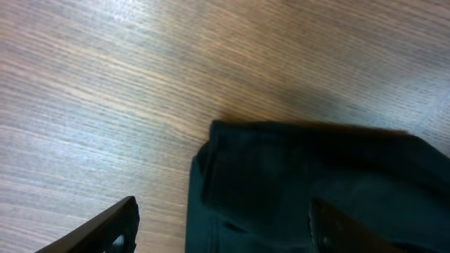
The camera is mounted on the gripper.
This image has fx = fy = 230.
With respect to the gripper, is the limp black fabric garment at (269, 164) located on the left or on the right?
right
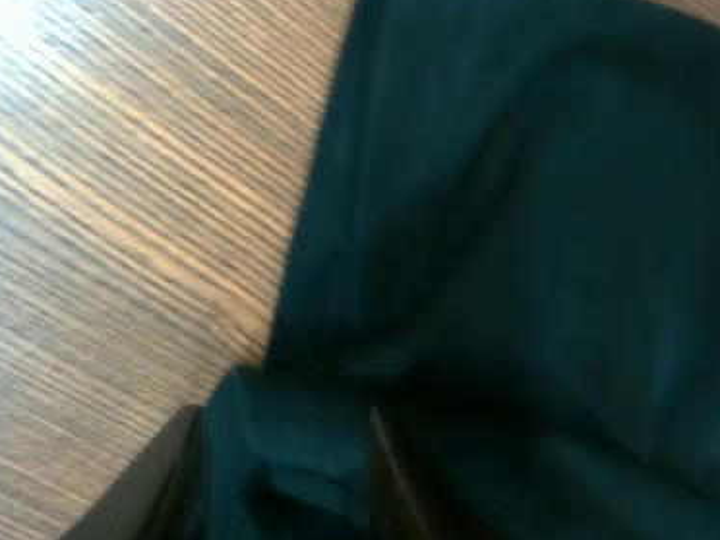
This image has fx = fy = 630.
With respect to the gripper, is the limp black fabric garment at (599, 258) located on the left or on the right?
right
